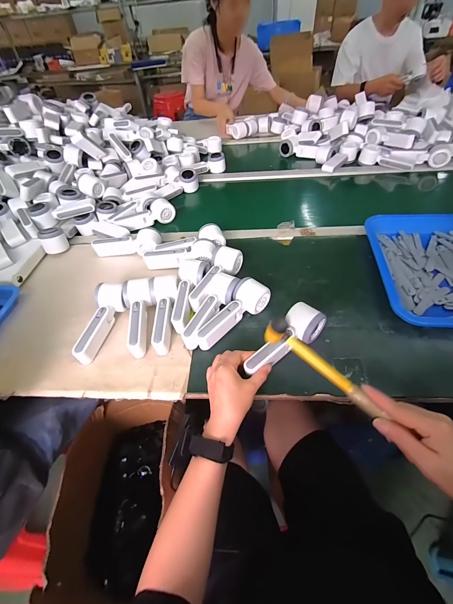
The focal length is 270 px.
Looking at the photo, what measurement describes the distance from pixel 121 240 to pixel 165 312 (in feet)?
0.909

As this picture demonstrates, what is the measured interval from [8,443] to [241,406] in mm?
499

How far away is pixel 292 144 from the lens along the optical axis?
99.1cm

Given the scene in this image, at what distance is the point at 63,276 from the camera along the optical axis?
2.117 feet

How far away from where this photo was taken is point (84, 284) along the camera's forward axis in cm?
62.5

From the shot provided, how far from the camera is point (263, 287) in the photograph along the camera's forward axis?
51.7 centimetres

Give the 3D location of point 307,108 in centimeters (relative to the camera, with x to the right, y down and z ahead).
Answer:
(32.7, -77.8, 108.0)

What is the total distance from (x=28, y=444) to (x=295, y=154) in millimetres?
1171

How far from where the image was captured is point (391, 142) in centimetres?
92.0

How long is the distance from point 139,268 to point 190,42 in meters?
1.347

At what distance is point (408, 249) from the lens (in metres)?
0.592

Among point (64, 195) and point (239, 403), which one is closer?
point (239, 403)

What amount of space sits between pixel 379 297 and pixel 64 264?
72.5 cm

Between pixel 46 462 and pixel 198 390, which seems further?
pixel 46 462

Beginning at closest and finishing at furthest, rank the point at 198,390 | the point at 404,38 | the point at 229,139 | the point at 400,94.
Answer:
the point at 198,390 → the point at 229,139 → the point at 404,38 → the point at 400,94

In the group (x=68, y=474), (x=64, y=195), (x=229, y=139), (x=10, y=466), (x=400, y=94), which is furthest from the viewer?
(x=400, y=94)

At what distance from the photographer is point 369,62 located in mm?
1476

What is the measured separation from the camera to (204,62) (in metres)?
1.346

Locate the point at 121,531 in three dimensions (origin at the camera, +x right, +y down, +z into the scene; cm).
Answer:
(-30.4, 66.0, 77.4)

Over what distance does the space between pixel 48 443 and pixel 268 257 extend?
2.106ft

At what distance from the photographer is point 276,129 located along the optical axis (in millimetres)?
1184

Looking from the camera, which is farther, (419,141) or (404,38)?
(404,38)

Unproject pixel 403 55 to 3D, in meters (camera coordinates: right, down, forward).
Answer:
(0.937, -1.304, 1.420)
